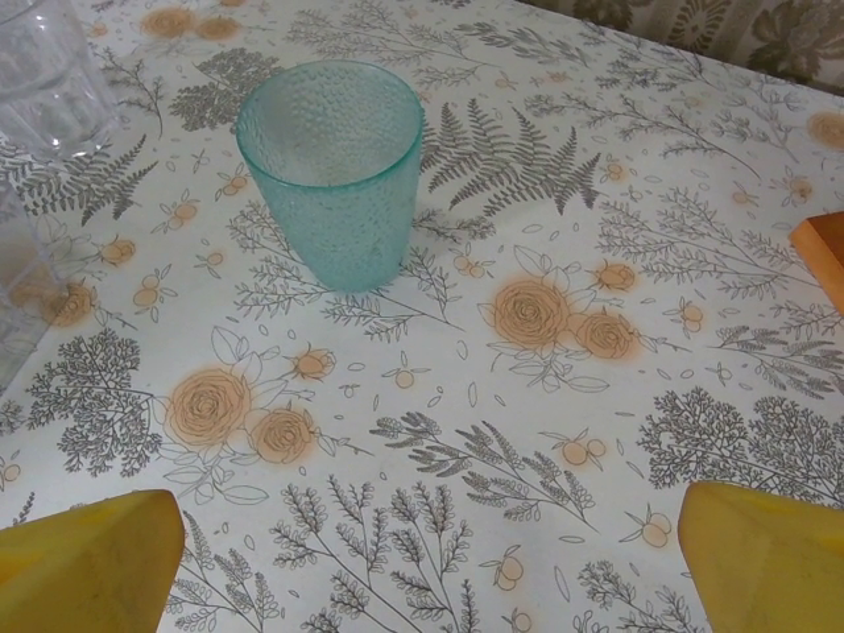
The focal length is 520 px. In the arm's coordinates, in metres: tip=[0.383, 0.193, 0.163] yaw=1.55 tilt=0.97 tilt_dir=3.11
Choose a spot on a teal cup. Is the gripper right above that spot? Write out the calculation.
Teal cup: at (336, 165)
Where the gripper would land: (426, 574)
Gap right in the image ≈ -0.043 m
Gap up in the image ≈ 0.180 m
Image right, in the arm's axes = (cos(yaw), sin(yaw)) = (cos(1.55), sin(1.55)) = (0.021, 1.000)
Image up, in the arm's axes = (-sin(yaw), cos(yaw)) = (-1.000, 0.021)
Move = gap right * image right + gap up * image up = -0.043 * (0.021, 1.000) + 0.180 * (-1.000, 0.021) = (-0.181, -0.039) m
Goal = tip + move = (0.383, 0.193) + (-0.181, -0.039) = (0.202, 0.154) m
Length of the move = sqrt((-0.181)^2 + (-0.039)^2) = 0.185 m
Lined up (within 0.02 m)? 0.185 >= 0.02, so no
